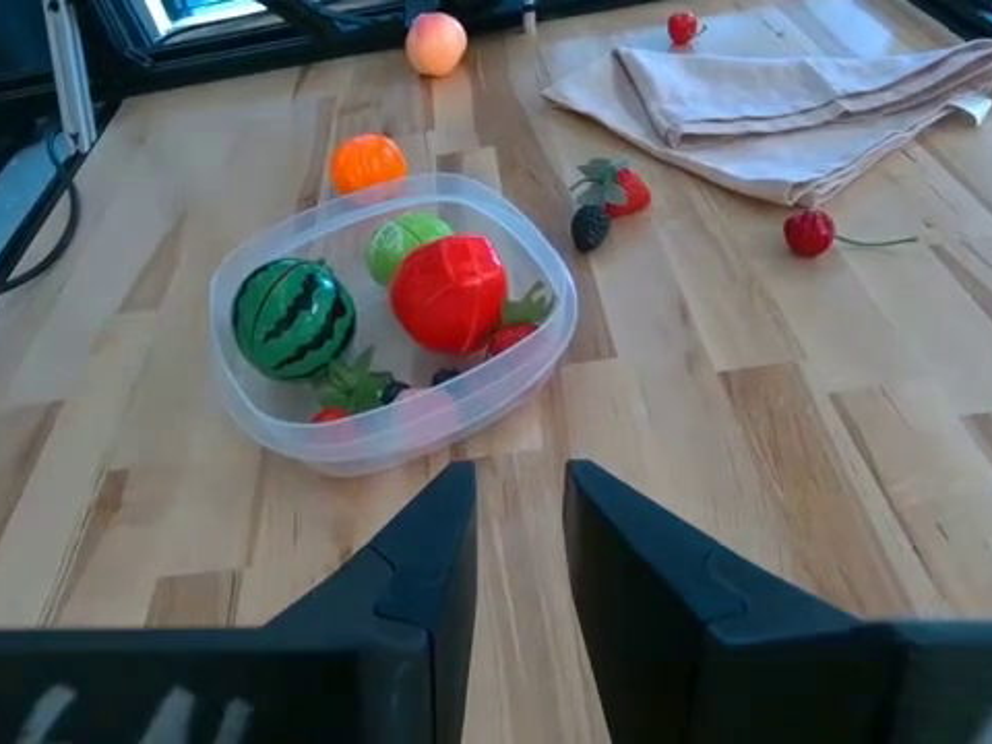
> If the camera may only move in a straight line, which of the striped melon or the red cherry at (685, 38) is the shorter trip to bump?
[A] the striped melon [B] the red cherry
A
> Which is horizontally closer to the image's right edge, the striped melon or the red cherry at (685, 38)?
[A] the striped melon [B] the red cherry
B
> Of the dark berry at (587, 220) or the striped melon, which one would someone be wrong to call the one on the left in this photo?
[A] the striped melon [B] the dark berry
B
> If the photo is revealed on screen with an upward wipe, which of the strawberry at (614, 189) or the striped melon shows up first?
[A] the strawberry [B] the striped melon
B
